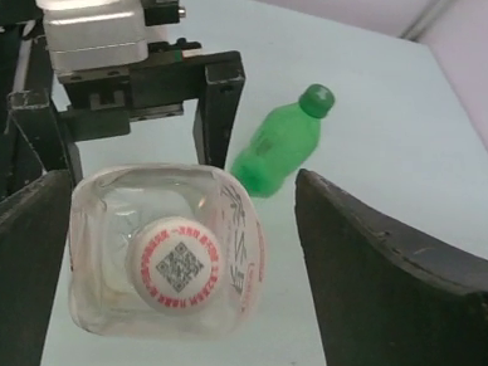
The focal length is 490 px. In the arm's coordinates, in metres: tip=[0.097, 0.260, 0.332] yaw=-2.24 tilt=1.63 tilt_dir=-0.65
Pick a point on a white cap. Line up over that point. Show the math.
White cap: at (175, 264)
Where the gripper would land: (134, 257)
Gap right in the picture ≈ 0.007 m
Gap up in the picture ≈ -0.016 m
Picture right, in the arm's axes = (cos(yaw), sin(yaw)) = (cos(-2.24), sin(-2.24)) = (-0.620, -0.784)
Picture up, in the arm's axes = (-sin(yaw), cos(yaw)) = (0.784, -0.620)
Move = gap right × picture right + gap up × picture up = 0.007 × (-0.620, -0.784) + (-0.016) × (0.784, -0.620) = (-0.017, 0.004) m
Target = tip + move = (0.097, 0.260) + (-0.017, 0.004) = (0.080, 0.264) m
Length of the move = √((-0.017)² + 0.004²) = 0.017 m
Lined up before the move (within 0.02 m)? 0.017 < 0.02, so yes
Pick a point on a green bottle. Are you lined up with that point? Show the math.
Green bottle: at (284, 140)
Where the gripper would land: (134, 257)
Gap right in the picture ≈ 0.183 m
Gap up in the picture ≈ 0.235 m
Picture right, in the arm's axes = (cos(yaw), sin(yaw)) = (cos(-2.24), sin(-2.24)) = (-0.620, -0.784)
Picture up, in the arm's axes = (-sin(yaw), cos(yaw)) = (0.784, -0.620)
Move = gap right × picture right + gap up × picture up = 0.183 × (-0.620, -0.784) + 0.235 × (0.784, -0.620) = (0.071, -0.289) m
Target = tip + move = (0.097, 0.260) + (0.071, -0.289) = (0.168, -0.029) m
Length of the move = √(0.071² + (-0.289)²) = 0.298 m
Lined up (within 0.02 m)? 0.298 ≥ 0.02, so no
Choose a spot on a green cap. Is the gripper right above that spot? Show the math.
Green cap: at (318, 98)
Where the gripper would land: (134, 257)
Gap right in the picture ≈ 0.191 m
Gap up in the picture ≈ 0.245 m
Picture right, in the arm's axes = (cos(yaw), sin(yaw)) = (cos(-2.24), sin(-2.24)) = (-0.620, -0.784)
Picture up, in the arm's axes = (-sin(yaw), cos(yaw)) = (0.784, -0.620)
Move = gap right × picture right + gap up × picture up = 0.191 × (-0.620, -0.784) + 0.245 × (0.784, -0.620) = (0.074, -0.302) m
Target = tip + move = (0.097, 0.260) + (0.074, -0.302) = (0.171, -0.042) m
Length of the move = √(0.074² + (-0.302)²) = 0.311 m
Lined up (within 0.02 m)? 0.311 ≥ 0.02, so no
